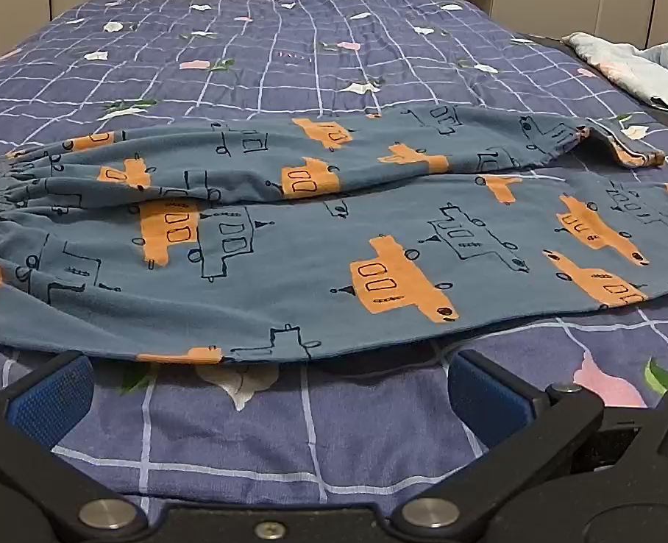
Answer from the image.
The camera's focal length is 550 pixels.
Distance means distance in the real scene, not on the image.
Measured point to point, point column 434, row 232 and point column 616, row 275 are 12 centimetres apart.
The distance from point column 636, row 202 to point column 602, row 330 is 22 centimetres.
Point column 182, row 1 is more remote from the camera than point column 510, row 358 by 95 centimetres.
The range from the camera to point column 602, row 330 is 27 centimetres.
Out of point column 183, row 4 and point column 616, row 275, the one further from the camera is point column 183, row 4.
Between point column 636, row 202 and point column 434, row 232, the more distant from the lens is point column 636, row 202.
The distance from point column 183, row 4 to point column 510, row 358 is 119 centimetres.
